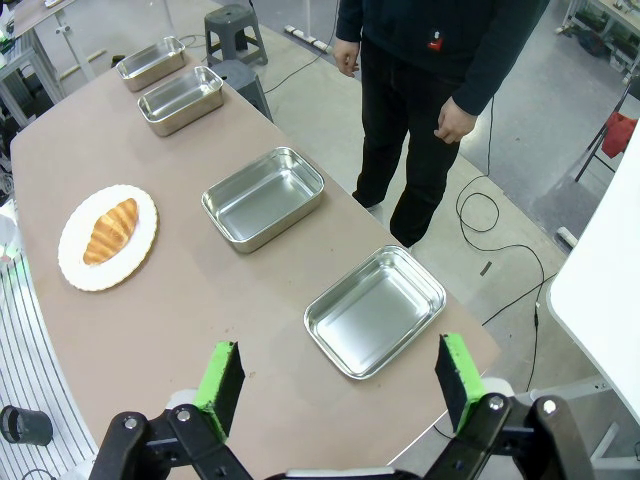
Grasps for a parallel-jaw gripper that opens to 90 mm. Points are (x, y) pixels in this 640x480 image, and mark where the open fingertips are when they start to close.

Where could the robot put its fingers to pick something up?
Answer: [[343, 266], [372, 295]]

